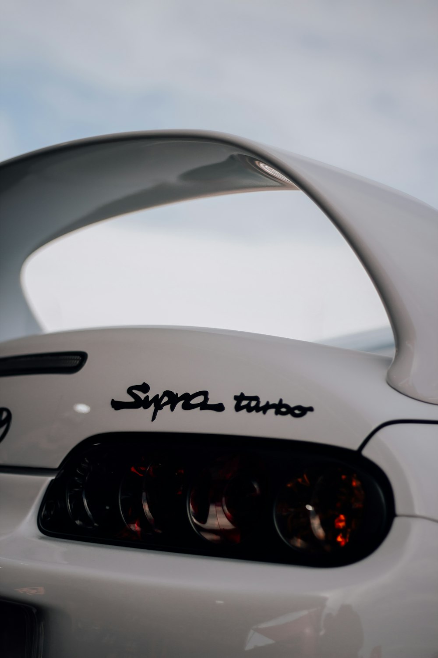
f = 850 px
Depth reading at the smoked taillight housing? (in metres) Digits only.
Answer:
1.055
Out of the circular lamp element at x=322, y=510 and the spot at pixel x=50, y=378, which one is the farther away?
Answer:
spot at pixel x=50, y=378
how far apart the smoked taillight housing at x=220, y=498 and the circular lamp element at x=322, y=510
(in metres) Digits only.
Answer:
0.131
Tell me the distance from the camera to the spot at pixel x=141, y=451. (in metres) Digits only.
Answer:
1.111
